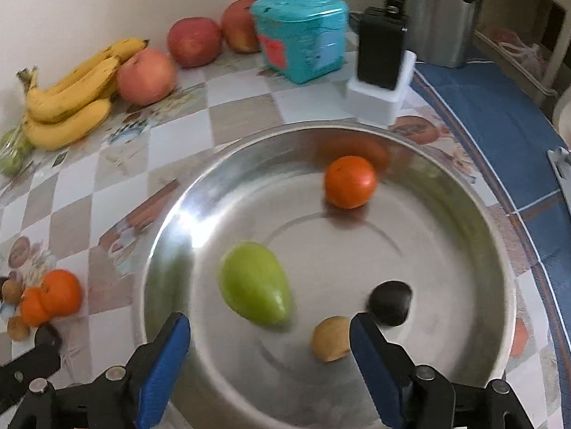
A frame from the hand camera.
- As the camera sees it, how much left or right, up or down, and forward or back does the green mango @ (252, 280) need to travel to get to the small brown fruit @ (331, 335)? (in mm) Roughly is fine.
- 43 mm to the right, 30 mm down, 4 mm back.
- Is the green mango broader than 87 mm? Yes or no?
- No.
